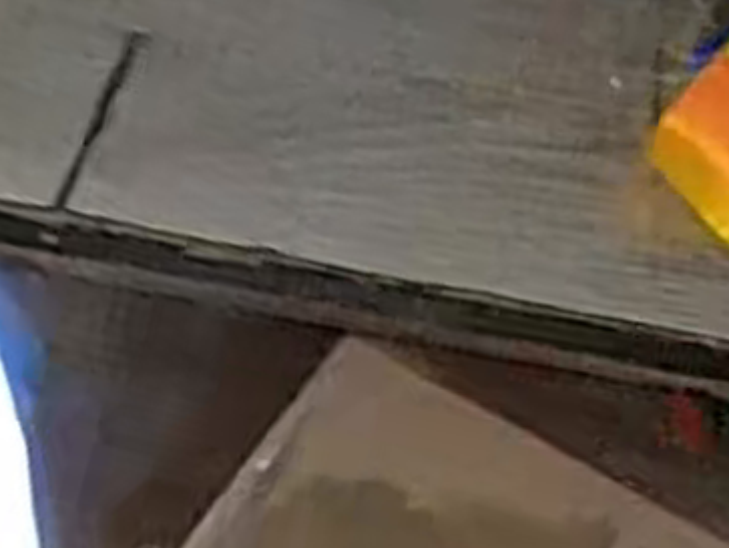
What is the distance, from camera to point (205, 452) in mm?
586

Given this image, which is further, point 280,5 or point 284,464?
point 284,464

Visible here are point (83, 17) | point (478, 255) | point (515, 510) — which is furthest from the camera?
point (515, 510)

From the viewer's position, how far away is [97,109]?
0.340m

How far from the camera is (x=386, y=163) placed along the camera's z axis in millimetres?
327

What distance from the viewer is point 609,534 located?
21.82 inches

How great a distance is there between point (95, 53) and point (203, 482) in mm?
269

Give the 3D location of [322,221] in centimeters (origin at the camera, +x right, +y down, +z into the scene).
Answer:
(-0.8, -1.0, 31.9)

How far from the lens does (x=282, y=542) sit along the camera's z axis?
0.566m

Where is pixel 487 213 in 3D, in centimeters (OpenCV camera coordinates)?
(2.5, -1.2, 31.9)

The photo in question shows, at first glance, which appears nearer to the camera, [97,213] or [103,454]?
[97,213]

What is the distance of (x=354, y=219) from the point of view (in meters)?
0.319

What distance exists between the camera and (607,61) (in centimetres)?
33.6

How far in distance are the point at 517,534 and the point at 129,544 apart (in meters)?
0.140

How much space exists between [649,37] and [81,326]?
304 mm

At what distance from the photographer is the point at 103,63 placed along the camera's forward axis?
1.132 ft

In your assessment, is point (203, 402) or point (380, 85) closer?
point (380, 85)

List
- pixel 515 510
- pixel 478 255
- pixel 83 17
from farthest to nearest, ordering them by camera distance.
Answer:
pixel 515 510 > pixel 83 17 > pixel 478 255

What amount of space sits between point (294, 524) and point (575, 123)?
277mm

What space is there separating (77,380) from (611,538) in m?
0.200

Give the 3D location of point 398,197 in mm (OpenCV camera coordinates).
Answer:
(7, -15, 322)

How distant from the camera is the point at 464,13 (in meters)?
0.348

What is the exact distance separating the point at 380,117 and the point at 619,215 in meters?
0.055
